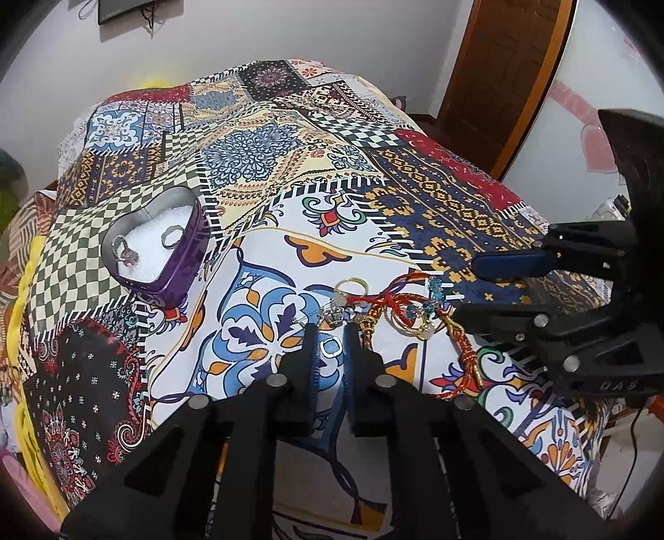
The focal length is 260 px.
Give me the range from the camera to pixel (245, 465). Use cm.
4.3 centimeters
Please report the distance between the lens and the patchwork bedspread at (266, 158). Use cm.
25.3 centimeters
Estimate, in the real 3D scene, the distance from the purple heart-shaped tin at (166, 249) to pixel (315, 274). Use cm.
11.8 centimeters
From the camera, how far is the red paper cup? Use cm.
no red paper cup visible
